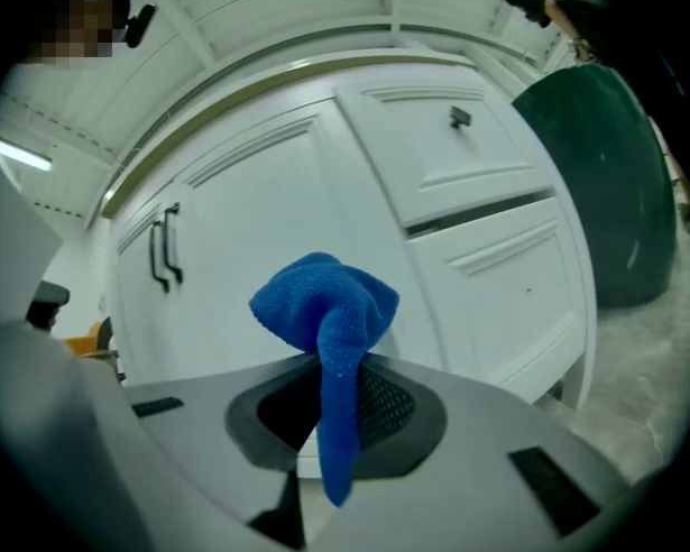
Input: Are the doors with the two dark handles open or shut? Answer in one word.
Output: Shut
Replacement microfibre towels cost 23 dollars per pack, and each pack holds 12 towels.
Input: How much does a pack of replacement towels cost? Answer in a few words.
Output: 23 dollars per pack
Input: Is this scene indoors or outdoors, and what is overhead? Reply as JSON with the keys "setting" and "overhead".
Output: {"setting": "indoors", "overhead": "pale ceiling with beams"}
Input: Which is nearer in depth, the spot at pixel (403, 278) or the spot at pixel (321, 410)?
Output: spot at pixel (321, 410)
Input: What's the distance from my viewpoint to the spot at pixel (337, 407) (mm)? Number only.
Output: 84
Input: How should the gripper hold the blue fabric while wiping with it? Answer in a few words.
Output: Pinch firmly so it doesn't slip
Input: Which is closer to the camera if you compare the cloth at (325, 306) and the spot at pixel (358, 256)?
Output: cloth at (325, 306)
